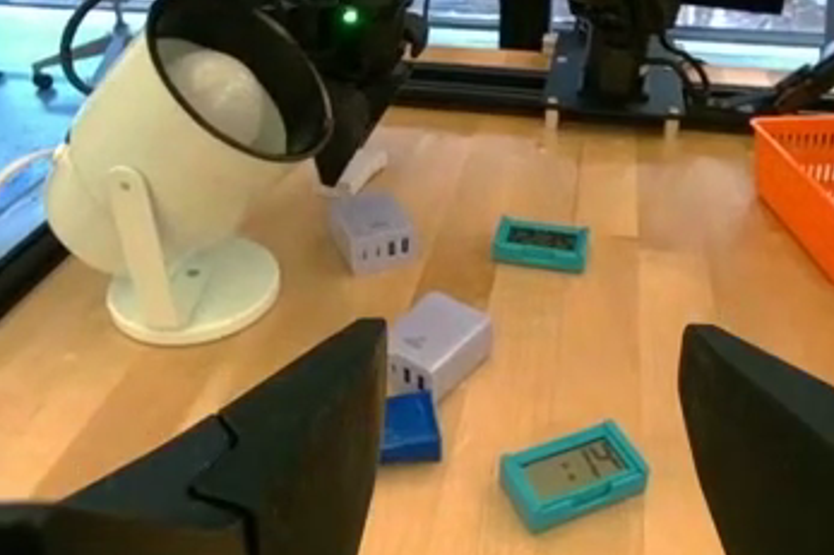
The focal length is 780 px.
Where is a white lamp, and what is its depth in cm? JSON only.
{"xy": [203, 116], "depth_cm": 40.0}
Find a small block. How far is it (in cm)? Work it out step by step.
Pixel: (412, 436)
Endpoints: (410, 395), (410, 462)
Size in the image = 462 - 395 = 67 px
Real size ≈ 3.4 cm
Distance from the camera = focal length * real size / size in the image = 780 * 3.4 / 67 = 39.6 cm
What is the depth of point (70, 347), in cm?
44.9
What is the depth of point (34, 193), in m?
2.291
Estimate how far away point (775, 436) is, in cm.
7.9
